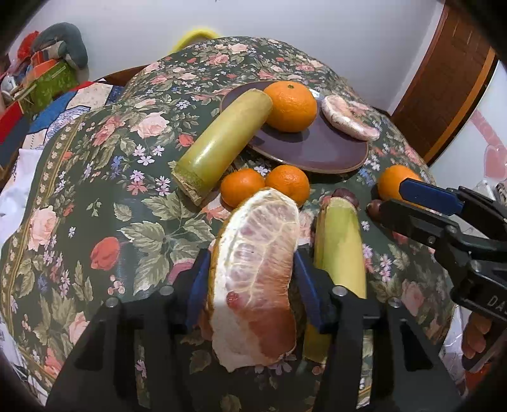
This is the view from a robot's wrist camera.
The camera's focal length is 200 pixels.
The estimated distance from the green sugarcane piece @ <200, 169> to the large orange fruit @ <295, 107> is 12.0 cm.
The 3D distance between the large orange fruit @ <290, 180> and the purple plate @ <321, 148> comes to 9.9 cm.
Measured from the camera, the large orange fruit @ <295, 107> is 17.9 cm away.
